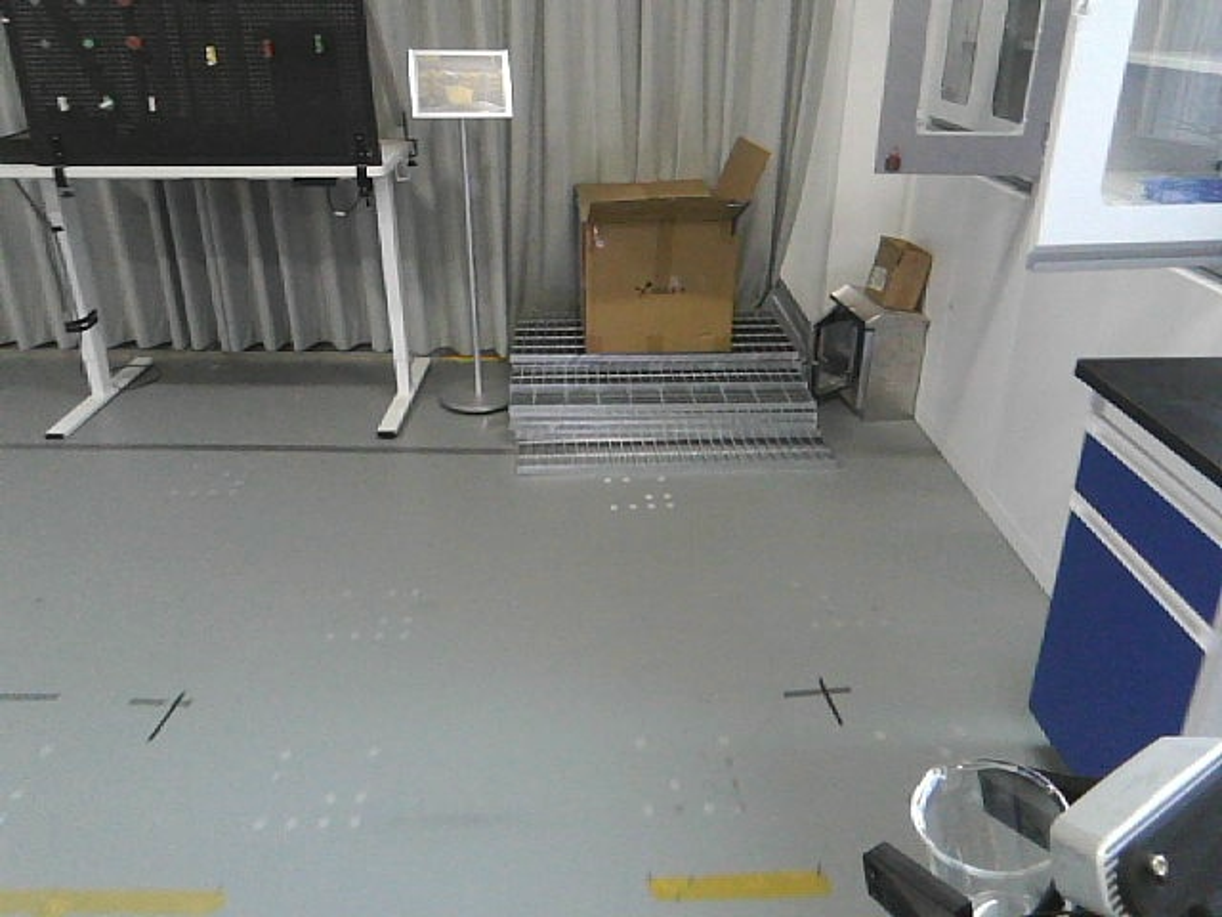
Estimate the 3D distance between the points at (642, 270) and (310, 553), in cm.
135.6
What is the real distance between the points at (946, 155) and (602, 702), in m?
1.577
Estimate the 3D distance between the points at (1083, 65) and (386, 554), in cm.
182.9
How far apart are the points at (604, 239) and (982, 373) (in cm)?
121.2
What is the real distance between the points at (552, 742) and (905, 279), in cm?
200.2
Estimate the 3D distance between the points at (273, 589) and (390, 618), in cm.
33.8
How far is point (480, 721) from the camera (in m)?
1.867
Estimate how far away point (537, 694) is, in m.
1.980
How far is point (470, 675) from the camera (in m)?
2.032
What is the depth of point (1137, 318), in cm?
187.0
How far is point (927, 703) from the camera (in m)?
1.911
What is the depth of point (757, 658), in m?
2.052
